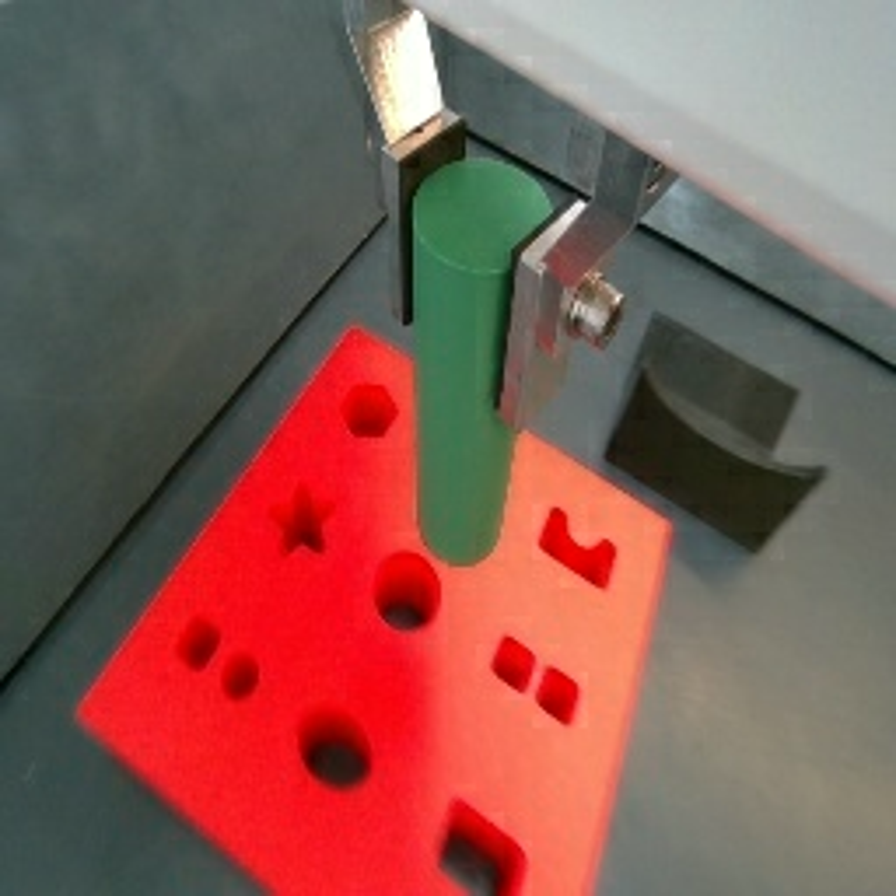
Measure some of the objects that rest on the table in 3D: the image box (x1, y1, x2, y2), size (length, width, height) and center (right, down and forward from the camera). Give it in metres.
- black curved block: [606, 315, 826, 550]; [0.117, 0.109, 0.065]; [0.195, -0.019, 0.407] m

